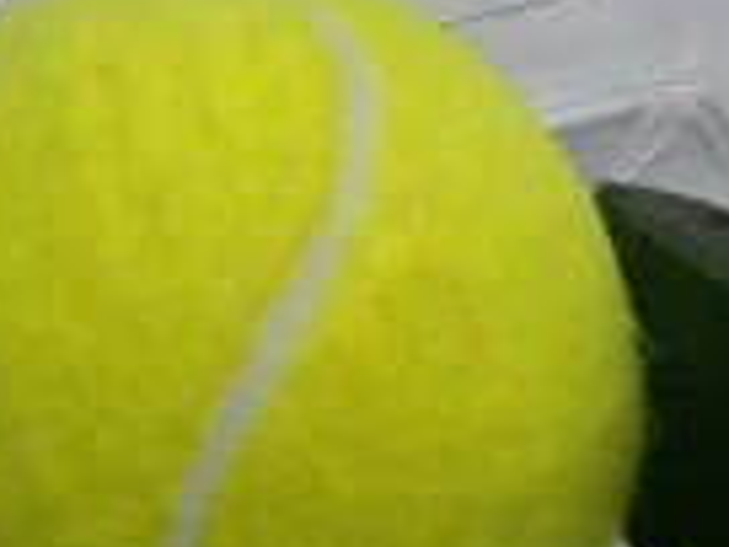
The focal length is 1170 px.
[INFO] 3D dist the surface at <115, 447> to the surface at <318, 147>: 2.5 cm.
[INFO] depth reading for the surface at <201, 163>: 8.0 cm.
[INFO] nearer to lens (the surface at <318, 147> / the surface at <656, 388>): The surface at <318, 147>.
